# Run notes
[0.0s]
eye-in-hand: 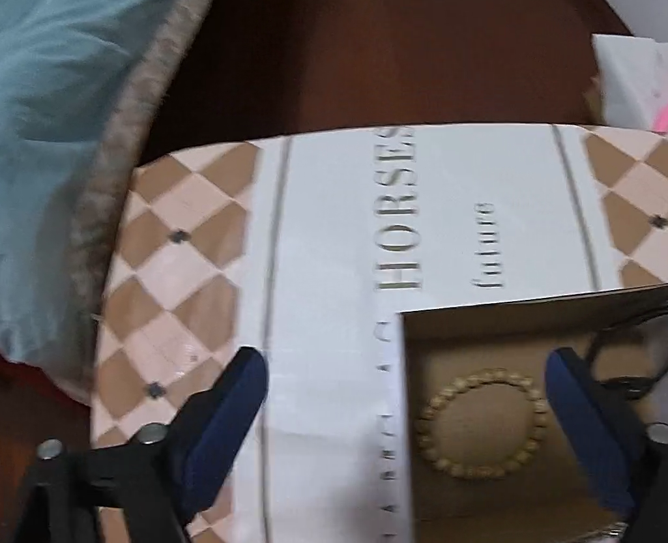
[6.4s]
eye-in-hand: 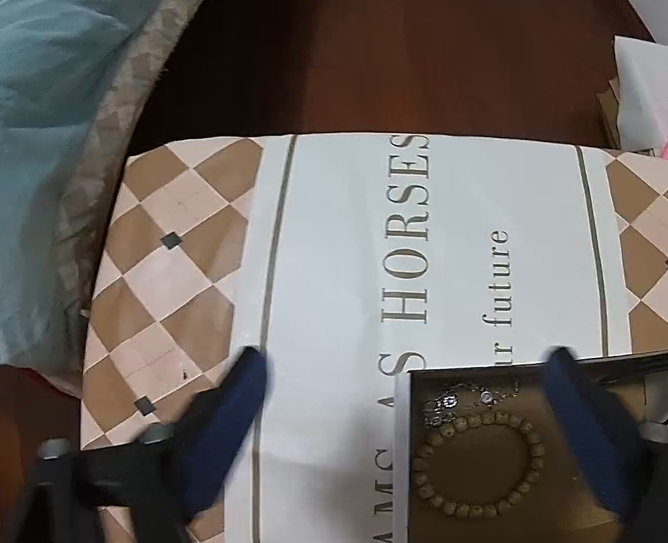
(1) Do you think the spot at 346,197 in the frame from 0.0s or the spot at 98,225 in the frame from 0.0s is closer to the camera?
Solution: The spot at 346,197 in the frame from 0.0s
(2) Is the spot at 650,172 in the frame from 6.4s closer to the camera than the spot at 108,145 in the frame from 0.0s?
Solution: Yes
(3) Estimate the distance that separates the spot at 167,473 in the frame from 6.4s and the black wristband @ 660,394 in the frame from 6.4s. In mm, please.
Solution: Approx. 271 mm
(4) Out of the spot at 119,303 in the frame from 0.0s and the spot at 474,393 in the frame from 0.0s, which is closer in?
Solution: The spot at 474,393 in the frame from 0.0s
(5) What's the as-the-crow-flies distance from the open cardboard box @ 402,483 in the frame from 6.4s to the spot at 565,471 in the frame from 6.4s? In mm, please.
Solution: Approx. 130 mm
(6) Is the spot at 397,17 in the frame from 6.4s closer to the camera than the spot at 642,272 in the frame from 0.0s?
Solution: No
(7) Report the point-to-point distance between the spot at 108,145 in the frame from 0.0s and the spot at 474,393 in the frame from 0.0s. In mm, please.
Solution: Approx. 431 mm
